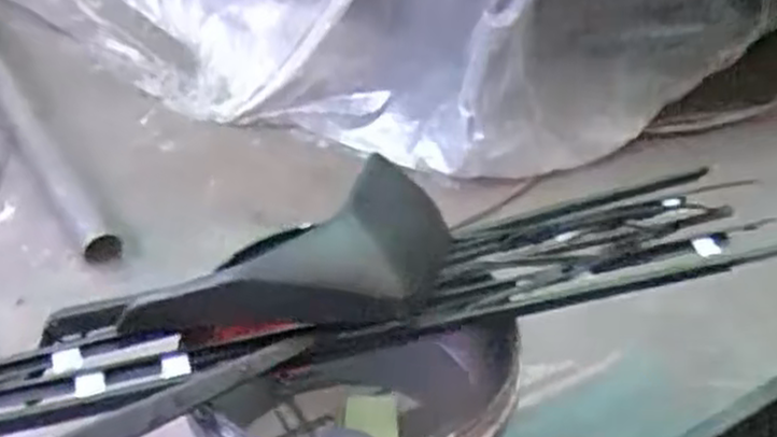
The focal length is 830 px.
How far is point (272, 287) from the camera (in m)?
0.683
